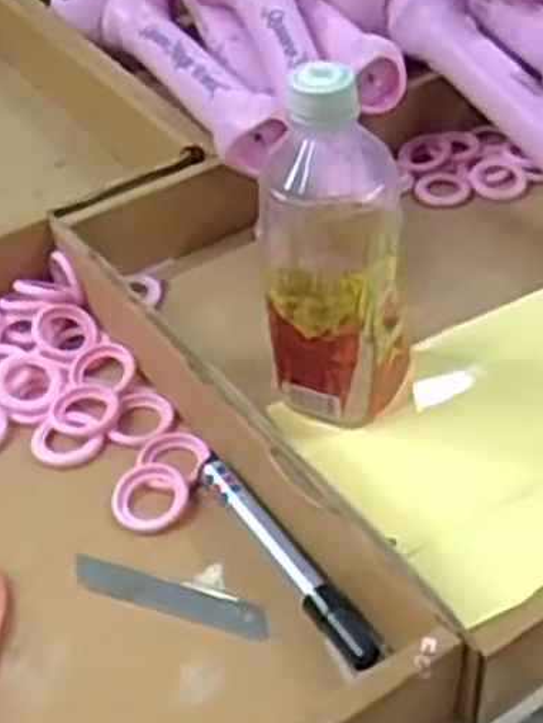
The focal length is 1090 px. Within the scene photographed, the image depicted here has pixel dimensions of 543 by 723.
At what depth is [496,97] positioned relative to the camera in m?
0.71

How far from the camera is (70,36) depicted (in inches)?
32.21

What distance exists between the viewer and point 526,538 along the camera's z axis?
51.5 centimetres

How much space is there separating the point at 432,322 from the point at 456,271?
4.1 cm

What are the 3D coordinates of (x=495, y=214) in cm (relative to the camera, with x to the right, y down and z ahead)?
(14.7, -9.7, 71.2)

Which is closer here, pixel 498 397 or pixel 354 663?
pixel 354 663

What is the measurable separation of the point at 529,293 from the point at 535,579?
0.21 meters

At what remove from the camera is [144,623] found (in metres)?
0.49

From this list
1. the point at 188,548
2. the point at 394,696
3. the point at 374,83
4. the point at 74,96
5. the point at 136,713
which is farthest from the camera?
the point at 74,96

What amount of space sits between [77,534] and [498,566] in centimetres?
20.2

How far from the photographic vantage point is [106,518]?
53.8cm

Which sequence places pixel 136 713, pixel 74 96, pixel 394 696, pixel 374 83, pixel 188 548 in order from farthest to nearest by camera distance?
pixel 74 96 → pixel 374 83 → pixel 188 548 → pixel 136 713 → pixel 394 696

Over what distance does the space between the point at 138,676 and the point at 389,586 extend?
0.12m

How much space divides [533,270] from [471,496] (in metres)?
0.19

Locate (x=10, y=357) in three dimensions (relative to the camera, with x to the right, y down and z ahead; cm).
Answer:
(-14.3, -0.2, 60.5)

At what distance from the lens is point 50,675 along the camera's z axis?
47.5cm

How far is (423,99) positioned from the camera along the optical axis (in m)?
0.76

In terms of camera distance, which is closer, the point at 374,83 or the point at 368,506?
the point at 368,506

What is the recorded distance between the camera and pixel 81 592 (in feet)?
1.66

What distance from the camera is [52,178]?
77.0 cm

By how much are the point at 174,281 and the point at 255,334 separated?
0.09 meters

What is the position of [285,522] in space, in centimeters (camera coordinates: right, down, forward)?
(0.7, 7.5, 50.9)

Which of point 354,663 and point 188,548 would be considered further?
point 188,548
